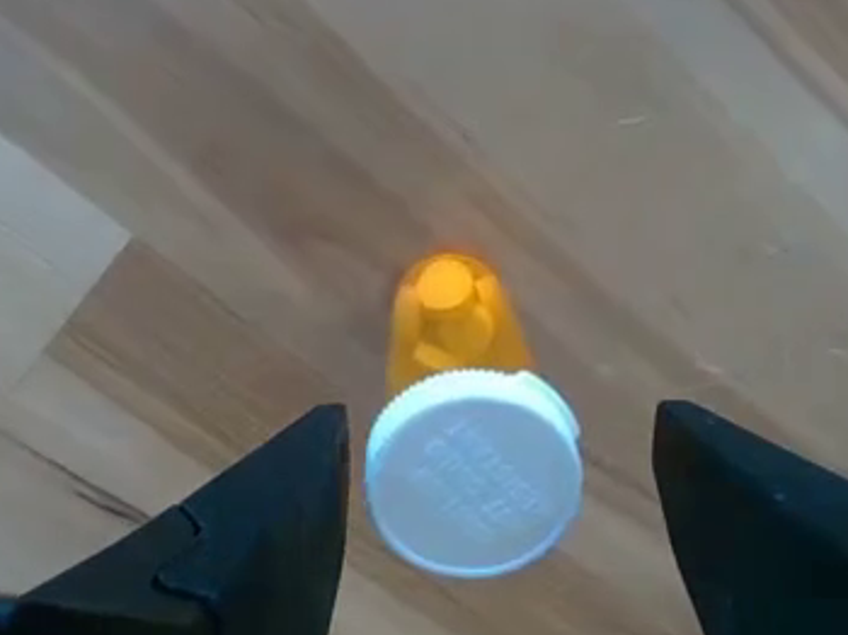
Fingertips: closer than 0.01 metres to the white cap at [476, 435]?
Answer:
no
